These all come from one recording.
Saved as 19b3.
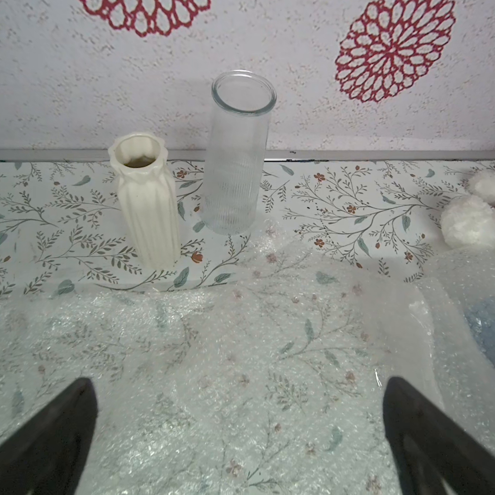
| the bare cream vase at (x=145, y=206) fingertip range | 22.5 cm |
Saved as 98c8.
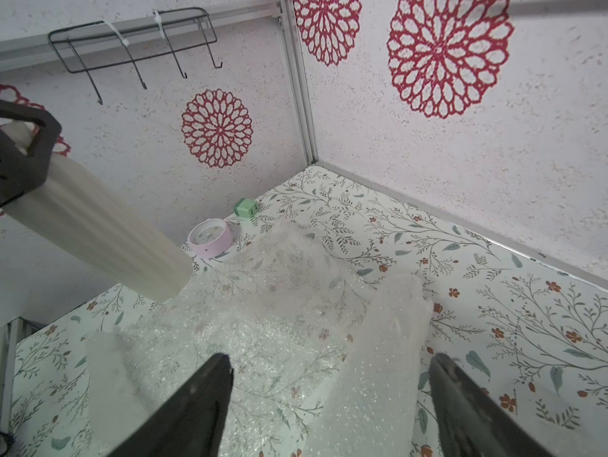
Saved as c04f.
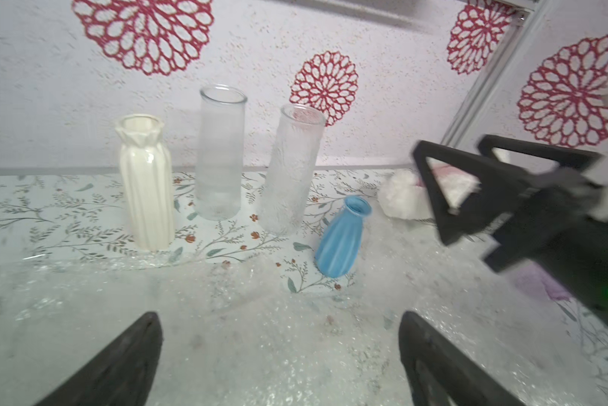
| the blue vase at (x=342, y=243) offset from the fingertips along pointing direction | 21.9 cm |
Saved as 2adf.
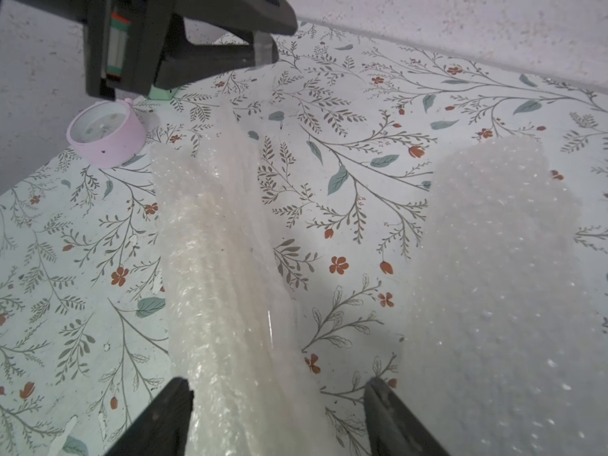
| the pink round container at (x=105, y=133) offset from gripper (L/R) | left 22.1 cm |
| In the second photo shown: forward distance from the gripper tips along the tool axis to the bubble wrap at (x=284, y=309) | 26.0 cm |
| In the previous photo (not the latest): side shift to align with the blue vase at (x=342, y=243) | right 8.2 cm |
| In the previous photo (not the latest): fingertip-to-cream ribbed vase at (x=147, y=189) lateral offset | left 16.2 cm |
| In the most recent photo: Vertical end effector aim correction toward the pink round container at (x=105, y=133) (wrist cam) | up |
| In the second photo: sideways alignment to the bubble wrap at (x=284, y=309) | left 8.0 cm |
